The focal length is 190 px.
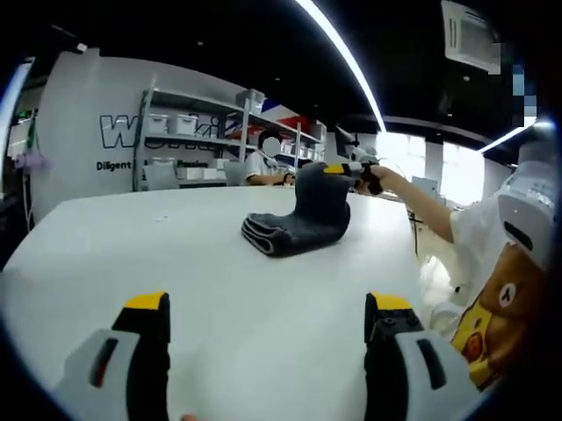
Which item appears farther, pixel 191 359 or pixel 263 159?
pixel 263 159

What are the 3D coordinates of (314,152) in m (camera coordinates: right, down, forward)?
(1.009, -1.595, 4.703)

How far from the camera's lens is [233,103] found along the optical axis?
305.1 cm

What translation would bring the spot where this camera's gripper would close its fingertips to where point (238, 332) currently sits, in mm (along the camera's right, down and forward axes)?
(-34, 66, 23)

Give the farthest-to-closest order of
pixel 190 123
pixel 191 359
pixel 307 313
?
pixel 190 123 > pixel 307 313 > pixel 191 359

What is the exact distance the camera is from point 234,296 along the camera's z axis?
201mm

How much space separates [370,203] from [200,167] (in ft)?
8.59

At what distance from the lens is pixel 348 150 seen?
2168 millimetres

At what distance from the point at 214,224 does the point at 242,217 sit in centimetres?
11.1

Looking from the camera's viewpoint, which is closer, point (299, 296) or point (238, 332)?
point (238, 332)

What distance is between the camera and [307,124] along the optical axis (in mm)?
5101

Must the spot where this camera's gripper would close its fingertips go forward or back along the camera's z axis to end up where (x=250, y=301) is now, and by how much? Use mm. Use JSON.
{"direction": "forward", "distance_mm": 74}

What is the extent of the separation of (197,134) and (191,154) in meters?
0.35

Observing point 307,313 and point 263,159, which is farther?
point 263,159

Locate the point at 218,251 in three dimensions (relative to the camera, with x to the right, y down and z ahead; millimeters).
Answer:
(-106, 71, 316)

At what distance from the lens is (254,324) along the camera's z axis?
0.16 metres

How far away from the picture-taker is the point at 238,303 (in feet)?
0.63

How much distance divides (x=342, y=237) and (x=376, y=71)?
3.86 meters

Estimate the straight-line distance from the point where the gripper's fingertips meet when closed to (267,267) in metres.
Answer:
0.16

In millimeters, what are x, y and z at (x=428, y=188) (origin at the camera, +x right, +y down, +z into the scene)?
(4774, -748, 4362)

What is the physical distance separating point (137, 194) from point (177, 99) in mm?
1851

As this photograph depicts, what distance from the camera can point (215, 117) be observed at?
281.7 cm

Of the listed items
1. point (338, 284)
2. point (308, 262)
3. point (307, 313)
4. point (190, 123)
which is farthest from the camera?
point (190, 123)

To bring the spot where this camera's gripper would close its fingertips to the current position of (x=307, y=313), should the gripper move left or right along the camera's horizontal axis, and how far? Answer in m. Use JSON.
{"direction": "right", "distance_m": 0.037}

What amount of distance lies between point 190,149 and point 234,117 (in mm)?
1031

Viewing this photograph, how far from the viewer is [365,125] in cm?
540.9

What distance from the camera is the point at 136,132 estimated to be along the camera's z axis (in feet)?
5.90
